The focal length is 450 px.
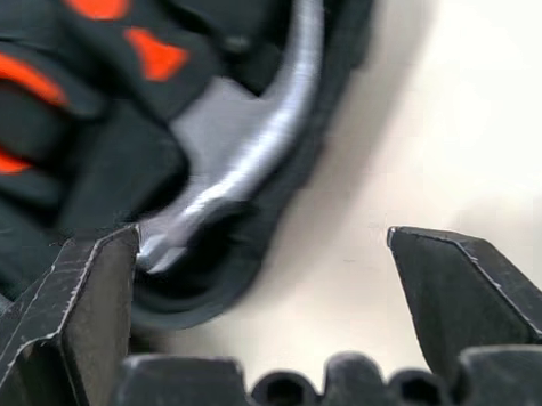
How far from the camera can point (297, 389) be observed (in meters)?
0.05

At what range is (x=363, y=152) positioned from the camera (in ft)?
0.45

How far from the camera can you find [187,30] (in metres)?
0.15

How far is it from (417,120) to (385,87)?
14 mm

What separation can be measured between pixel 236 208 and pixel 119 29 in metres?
0.07

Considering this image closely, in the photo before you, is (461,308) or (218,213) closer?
(461,308)

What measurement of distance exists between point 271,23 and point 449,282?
9.7cm

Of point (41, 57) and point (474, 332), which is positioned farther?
point (41, 57)

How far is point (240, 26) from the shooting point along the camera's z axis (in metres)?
0.14

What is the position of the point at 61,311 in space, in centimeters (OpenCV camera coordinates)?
(-2.9, 1.5, 5.9)

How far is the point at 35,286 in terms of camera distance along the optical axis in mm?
64

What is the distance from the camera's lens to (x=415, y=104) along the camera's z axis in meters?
0.14

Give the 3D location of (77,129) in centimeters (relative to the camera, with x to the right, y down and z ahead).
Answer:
(-6.9, -2.6, 15.6)

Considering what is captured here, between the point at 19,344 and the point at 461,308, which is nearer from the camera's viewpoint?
the point at 19,344

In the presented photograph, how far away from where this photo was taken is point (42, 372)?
5.5 cm

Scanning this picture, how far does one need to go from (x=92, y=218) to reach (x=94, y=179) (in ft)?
0.04

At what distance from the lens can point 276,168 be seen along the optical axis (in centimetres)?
13.5

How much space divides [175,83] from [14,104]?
0.06 metres

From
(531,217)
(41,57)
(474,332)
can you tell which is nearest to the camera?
(474,332)

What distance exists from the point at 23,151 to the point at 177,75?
0.07 m

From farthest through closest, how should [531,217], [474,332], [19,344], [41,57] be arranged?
[41,57] → [531,217] → [474,332] → [19,344]

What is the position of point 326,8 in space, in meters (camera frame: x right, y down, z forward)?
(0.016, -0.058, 0.138)

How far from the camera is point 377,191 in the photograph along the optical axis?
0.13 m
